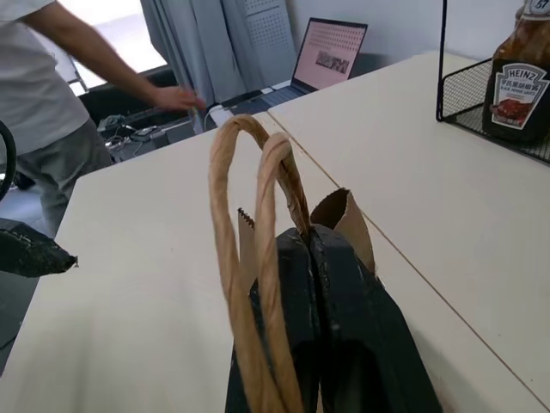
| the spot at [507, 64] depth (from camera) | 37.7 centimeters. |
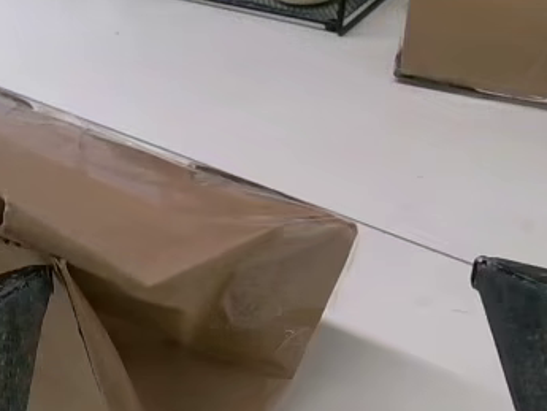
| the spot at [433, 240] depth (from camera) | 29.6 centimeters. |
